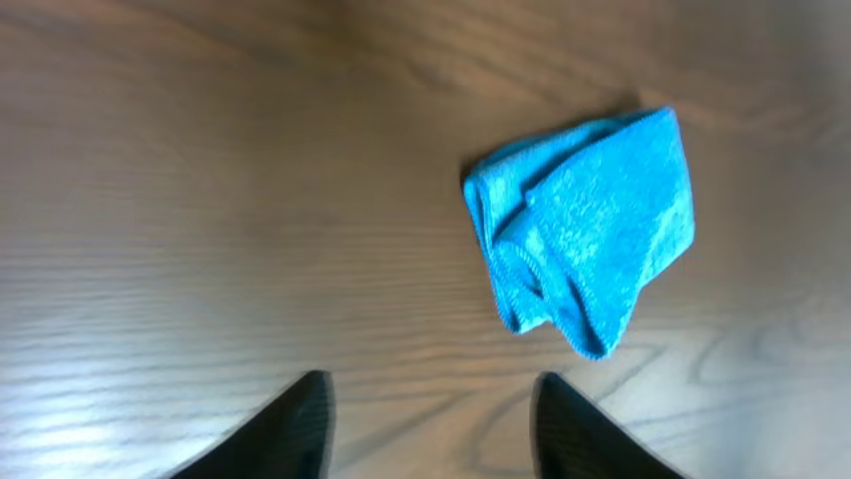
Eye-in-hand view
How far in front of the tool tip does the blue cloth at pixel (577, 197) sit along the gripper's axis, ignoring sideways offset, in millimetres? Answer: approximately 159 millimetres
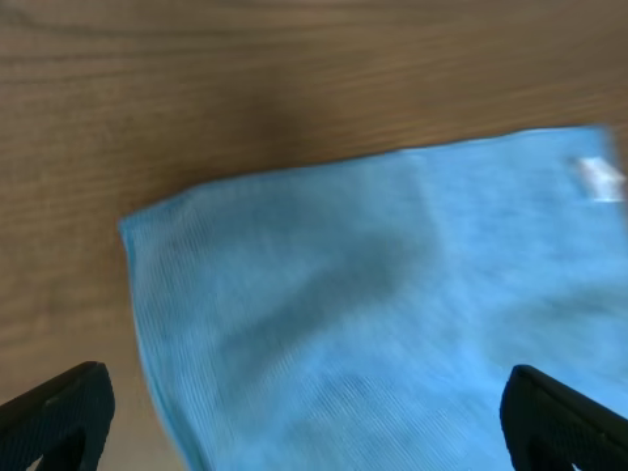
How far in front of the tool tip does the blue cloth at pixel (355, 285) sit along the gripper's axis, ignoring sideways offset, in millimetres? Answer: approximately 125 millimetres
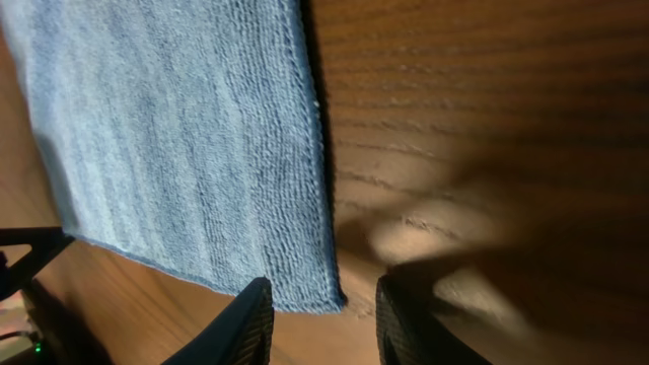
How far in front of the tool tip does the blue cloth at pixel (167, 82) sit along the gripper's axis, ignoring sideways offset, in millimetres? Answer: approximately 70 millimetres
